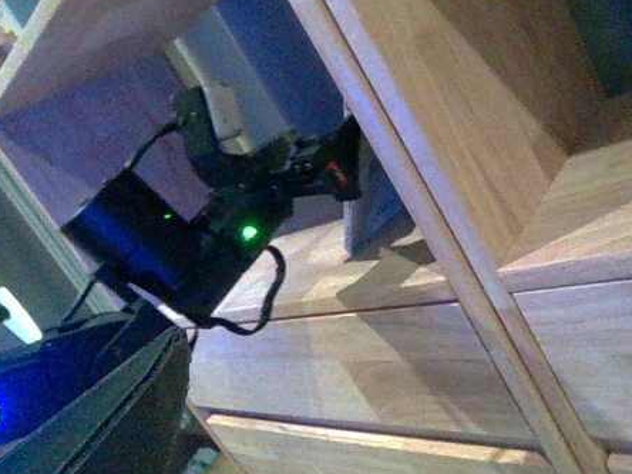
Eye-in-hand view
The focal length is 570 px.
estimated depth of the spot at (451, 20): 374 mm.
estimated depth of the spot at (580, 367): 369 mm.
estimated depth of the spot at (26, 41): 555 mm.
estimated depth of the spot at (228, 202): 411 mm.
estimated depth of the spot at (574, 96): 483 mm.
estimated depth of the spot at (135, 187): 379 mm.
